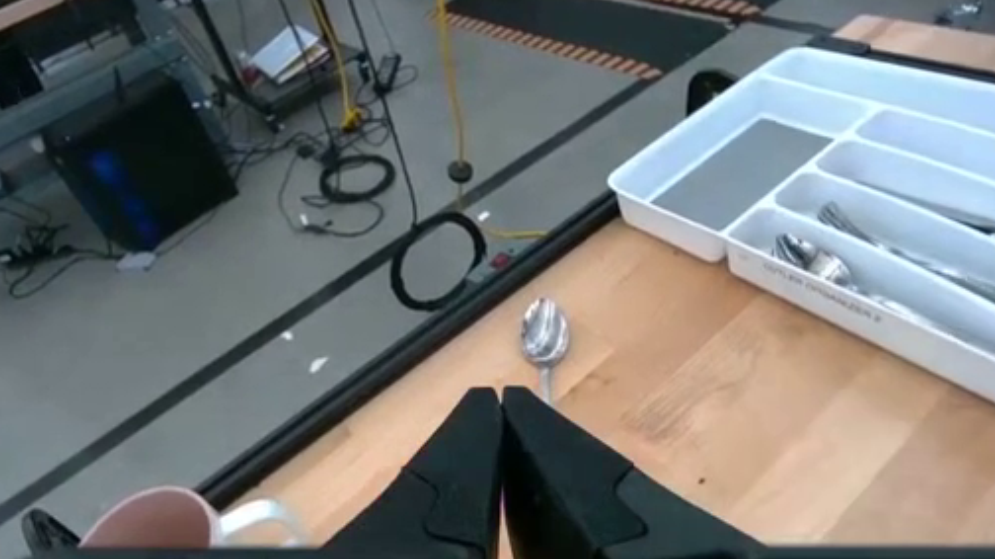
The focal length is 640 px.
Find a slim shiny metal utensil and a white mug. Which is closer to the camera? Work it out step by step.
Slim shiny metal utensil: pixel (978, 285), depth ~ 46.6 cm
White mug: pixel (162, 518), depth ~ 40.9 cm
Comparison: 40.9 < 46.6
Answer: white mug
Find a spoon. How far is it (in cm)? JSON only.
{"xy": [543, 324], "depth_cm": 52.6}
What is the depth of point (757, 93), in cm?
66.1
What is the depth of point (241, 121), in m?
2.937
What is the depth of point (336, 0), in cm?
334.3
